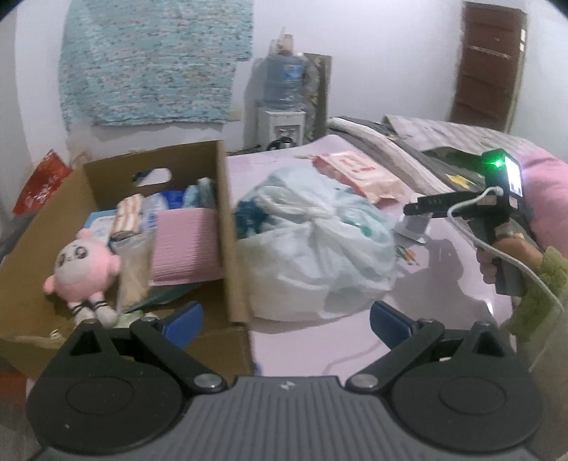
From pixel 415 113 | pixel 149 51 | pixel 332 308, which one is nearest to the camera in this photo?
pixel 332 308

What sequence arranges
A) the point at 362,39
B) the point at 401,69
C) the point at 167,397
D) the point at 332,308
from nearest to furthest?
the point at 167,397, the point at 332,308, the point at 362,39, the point at 401,69

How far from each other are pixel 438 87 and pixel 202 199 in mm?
2892

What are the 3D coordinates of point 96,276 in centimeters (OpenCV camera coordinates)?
(-23.4, 4.3, 26.4)

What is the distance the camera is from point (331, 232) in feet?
0.95

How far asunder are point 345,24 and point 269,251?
82.95 inches

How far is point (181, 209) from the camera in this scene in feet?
1.08

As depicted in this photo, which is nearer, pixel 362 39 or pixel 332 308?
pixel 332 308

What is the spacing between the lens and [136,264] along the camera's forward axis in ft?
0.94

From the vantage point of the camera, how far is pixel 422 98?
2103mm

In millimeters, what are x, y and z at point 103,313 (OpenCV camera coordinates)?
(-220, 85, 255)

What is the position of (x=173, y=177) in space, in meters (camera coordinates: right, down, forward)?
(-0.212, -0.121, 0.457)

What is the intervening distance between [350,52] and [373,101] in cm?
49.6

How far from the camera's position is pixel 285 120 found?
5.471 feet

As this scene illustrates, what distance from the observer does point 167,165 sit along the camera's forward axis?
442 millimetres

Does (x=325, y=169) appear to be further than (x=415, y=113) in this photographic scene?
No

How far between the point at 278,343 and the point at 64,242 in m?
0.36

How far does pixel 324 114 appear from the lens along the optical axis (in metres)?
1.81

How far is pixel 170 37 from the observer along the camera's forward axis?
1.21m

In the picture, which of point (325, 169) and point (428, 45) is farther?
point (428, 45)

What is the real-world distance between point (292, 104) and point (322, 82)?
31.1cm

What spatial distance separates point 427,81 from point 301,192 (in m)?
2.66

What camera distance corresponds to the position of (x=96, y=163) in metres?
0.39
